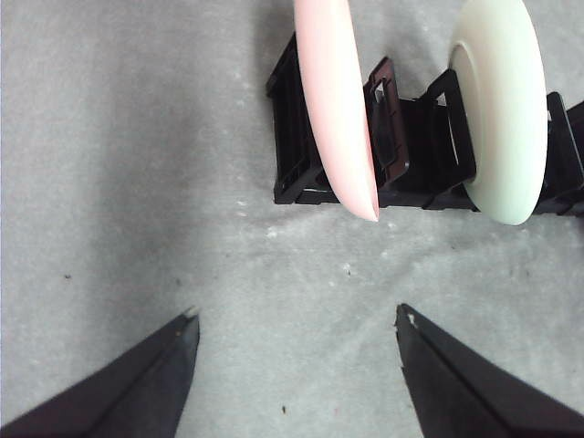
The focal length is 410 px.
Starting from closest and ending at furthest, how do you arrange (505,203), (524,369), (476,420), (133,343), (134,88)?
1. (476,420)
2. (133,343)
3. (505,203)
4. (134,88)
5. (524,369)

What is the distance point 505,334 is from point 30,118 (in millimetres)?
457

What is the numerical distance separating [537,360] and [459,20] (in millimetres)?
331

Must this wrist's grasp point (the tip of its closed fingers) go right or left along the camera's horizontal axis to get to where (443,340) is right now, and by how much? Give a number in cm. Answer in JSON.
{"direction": "right", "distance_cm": 3.3}

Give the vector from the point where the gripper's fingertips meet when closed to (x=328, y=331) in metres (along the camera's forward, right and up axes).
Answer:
(0.222, 0.023, -0.064)

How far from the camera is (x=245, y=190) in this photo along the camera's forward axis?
355 millimetres

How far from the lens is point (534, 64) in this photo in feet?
0.87

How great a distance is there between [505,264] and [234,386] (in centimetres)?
30.7

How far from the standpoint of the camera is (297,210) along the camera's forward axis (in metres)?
0.37

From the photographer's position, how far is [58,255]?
11.38 inches

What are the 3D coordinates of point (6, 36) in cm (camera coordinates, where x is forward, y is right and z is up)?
(31.9, -22.6, 14.2)

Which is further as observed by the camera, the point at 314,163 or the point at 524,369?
the point at 524,369

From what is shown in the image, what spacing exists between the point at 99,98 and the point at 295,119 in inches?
6.17

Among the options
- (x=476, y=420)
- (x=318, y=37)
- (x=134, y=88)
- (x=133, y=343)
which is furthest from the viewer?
(x=134, y=88)

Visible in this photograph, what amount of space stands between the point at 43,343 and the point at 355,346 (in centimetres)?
23.0

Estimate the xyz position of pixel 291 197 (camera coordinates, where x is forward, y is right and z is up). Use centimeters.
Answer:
(35.2, -0.6, 1.9)

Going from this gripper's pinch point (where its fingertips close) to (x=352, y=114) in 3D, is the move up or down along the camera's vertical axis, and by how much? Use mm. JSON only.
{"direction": "up", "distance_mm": 92}

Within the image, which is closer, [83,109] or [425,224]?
[83,109]

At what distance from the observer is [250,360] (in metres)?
0.32

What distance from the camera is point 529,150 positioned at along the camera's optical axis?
11.05 inches

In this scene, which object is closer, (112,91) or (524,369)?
(112,91)

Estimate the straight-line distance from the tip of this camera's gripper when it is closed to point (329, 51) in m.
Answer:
0.17

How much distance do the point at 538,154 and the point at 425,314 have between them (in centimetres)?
17.4

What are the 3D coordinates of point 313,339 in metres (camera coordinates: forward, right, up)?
(0.339, 0.012, -0.098)

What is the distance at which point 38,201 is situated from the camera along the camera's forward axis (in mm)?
294

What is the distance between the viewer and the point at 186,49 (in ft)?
1.23

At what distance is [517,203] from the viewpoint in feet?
1.02
